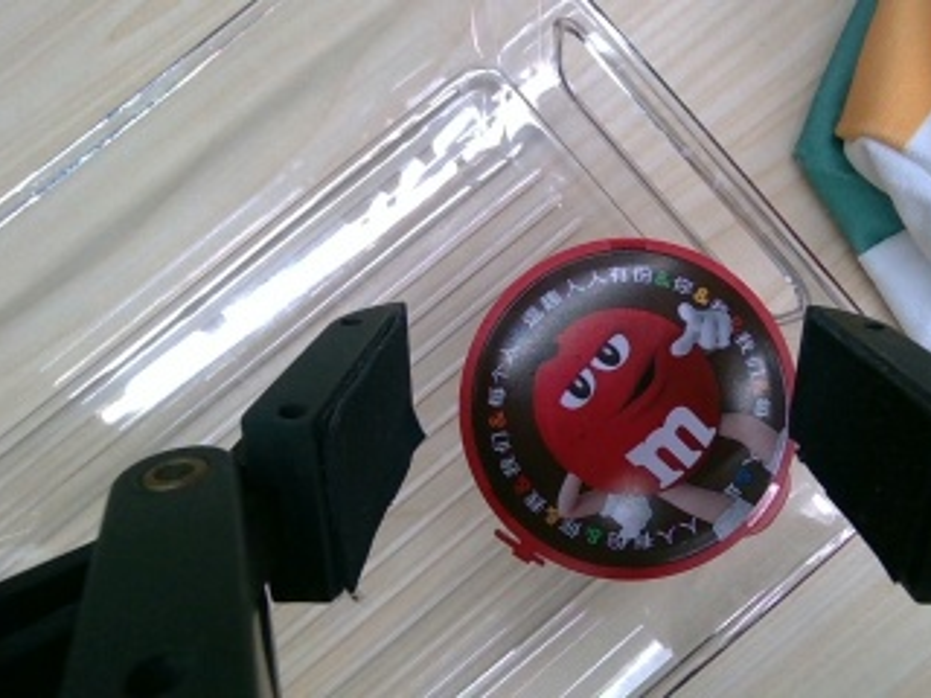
- the round red candy tin measured width: 6.0 cm
- camera depth of the round red candy tin: 11.8 cm
